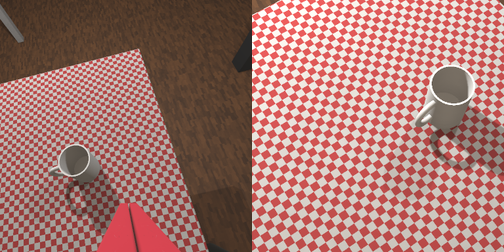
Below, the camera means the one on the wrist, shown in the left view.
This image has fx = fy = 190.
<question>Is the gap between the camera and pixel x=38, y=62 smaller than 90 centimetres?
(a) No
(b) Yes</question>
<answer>(a)</answer>
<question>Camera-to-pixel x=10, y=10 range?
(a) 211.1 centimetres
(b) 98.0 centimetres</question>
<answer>(a)</answer>
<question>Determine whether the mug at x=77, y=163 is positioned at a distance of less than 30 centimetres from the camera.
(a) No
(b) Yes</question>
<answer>(a)</answer>
